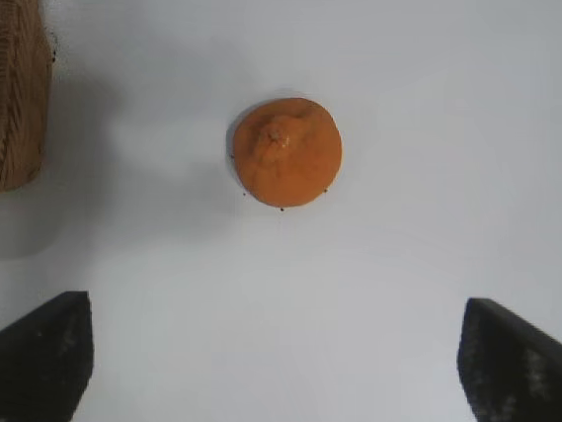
The camera sees the spot at (401, 108) at a depth of 411 mm.
The spot at (411, 272) has a depth from the camera of 392 mm.
A straight line from the spot at (346, 158) to the spot at (244, 396) would be 200 mm long.
